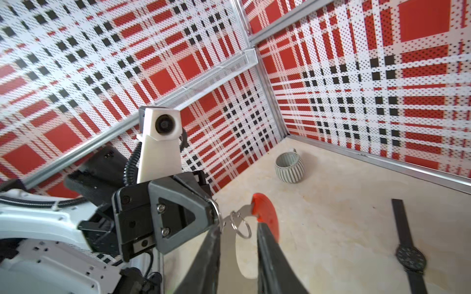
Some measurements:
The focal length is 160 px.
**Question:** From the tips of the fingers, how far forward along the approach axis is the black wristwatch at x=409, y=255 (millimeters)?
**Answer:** 132

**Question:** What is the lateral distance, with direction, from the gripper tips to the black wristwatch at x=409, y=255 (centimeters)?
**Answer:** 33 to the right

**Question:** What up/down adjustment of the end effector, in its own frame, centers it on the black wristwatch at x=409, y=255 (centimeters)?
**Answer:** 23 down

